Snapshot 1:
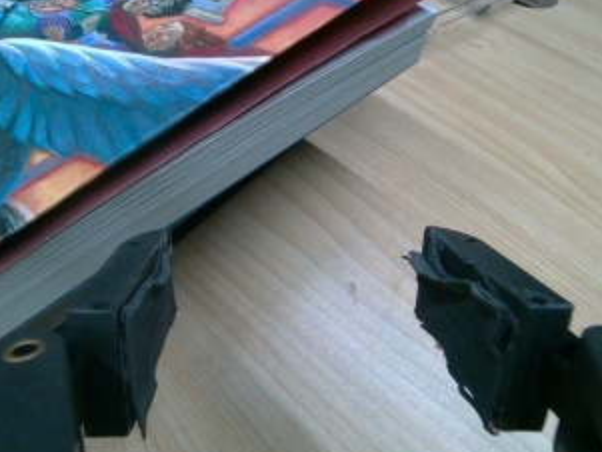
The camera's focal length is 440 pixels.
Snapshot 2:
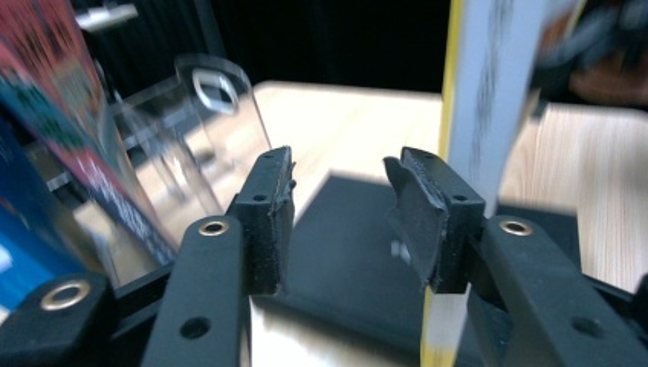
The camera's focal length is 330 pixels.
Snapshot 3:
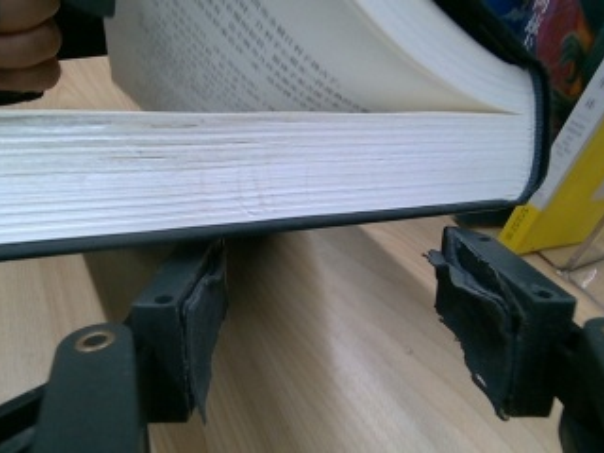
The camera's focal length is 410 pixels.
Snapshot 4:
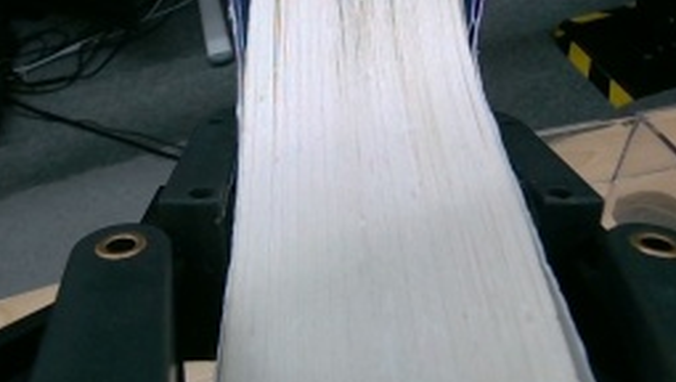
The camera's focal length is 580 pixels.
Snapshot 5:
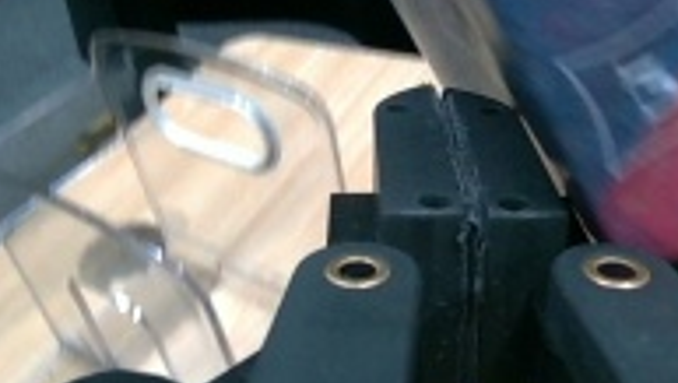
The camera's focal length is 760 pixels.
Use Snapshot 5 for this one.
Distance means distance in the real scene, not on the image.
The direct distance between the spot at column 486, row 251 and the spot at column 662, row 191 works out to 3.5 cm.
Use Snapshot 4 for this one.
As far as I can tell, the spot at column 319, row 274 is 7.2 cm from the camera.
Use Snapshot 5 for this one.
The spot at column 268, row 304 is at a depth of 40.9 cm.
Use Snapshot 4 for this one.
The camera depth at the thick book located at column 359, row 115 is 8.7 cm.
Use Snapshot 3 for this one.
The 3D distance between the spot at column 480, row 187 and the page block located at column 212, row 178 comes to 7.7 cm.
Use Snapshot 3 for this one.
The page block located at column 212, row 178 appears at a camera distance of 9.7 cm.
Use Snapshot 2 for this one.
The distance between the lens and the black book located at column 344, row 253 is 25.9 cm.
